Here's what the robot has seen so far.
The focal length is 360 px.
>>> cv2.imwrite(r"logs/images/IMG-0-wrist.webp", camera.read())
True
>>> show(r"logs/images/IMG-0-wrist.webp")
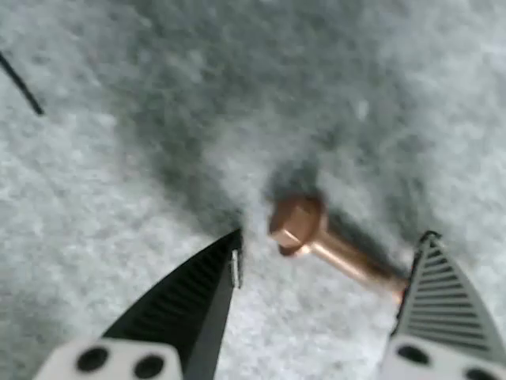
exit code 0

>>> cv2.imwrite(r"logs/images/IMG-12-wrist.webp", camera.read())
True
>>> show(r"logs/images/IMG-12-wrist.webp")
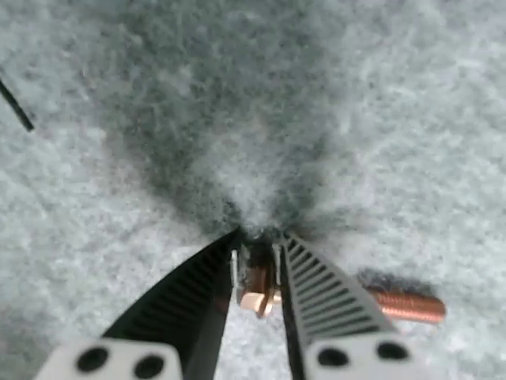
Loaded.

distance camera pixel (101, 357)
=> 7.5 cm
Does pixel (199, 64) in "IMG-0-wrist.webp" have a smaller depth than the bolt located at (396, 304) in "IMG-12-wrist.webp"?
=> yes
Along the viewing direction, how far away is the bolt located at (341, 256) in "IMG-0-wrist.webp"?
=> 11.8 cm
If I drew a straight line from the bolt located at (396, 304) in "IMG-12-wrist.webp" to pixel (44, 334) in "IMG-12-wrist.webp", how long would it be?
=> 12.6 cm
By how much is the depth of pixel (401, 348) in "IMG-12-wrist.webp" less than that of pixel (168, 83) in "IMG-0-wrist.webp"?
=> 3.1 cm
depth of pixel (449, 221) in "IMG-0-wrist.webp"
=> 11.9 cm
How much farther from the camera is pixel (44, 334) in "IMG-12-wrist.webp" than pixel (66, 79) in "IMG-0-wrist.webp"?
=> 2.6 cm
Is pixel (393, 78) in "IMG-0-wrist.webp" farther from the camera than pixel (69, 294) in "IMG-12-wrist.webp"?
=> no
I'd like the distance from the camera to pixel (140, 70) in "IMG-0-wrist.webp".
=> 10.4 cm
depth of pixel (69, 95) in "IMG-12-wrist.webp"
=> 10.0 cm
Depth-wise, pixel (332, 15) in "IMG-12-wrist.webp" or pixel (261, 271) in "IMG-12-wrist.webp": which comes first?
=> pixel (332, 15) in "IMG-12-wrist.webp"
